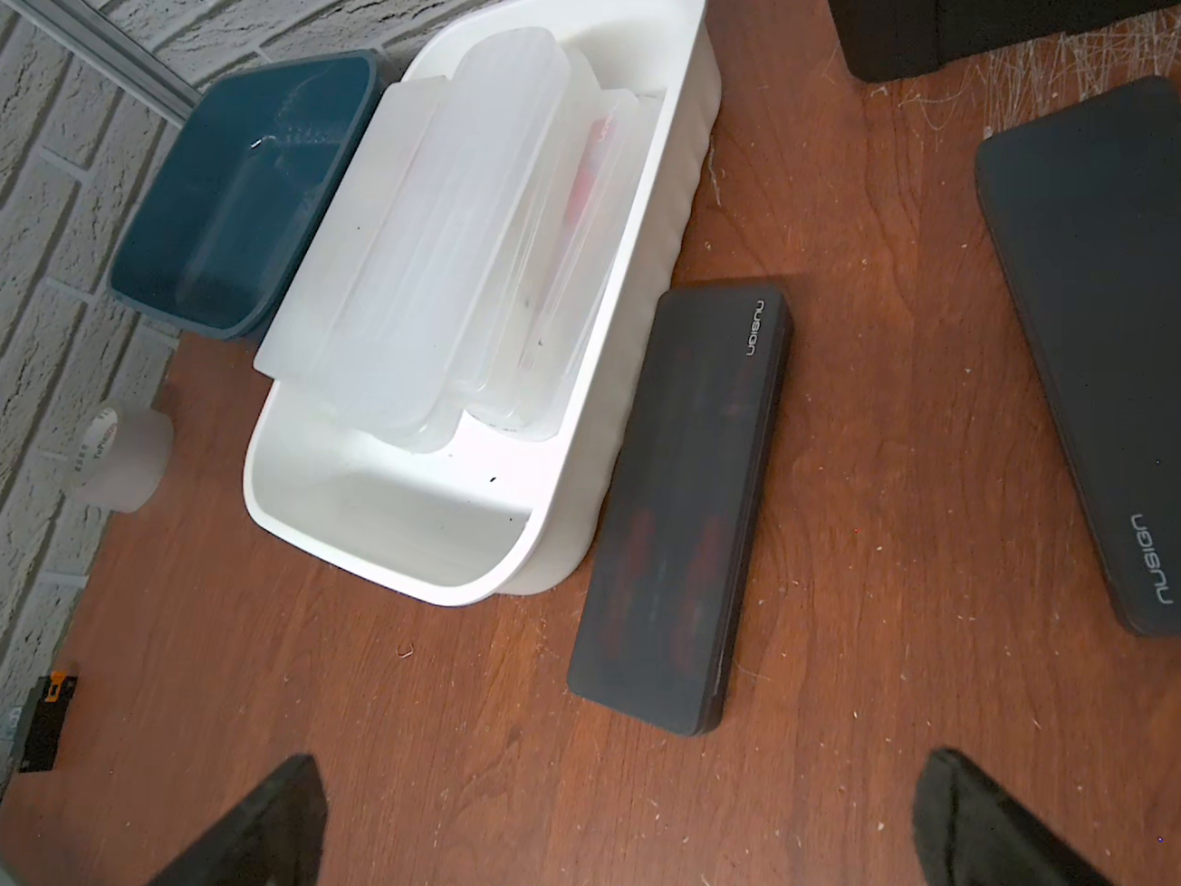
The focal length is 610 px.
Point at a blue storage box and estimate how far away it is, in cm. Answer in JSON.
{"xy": [235, 204], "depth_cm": 67.5}
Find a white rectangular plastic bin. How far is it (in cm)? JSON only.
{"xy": [459, 524], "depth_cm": 36.9}
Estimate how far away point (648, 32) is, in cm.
36.2
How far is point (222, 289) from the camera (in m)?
0.646
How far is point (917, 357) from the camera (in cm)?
26.9
